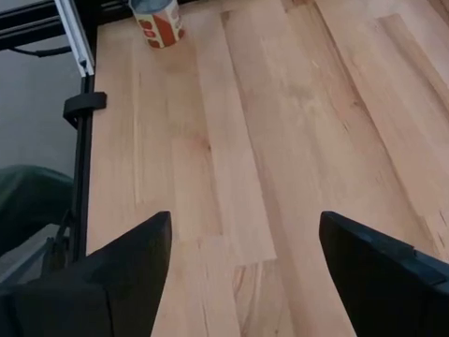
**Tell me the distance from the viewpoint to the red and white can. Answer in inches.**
about 16.2 inches

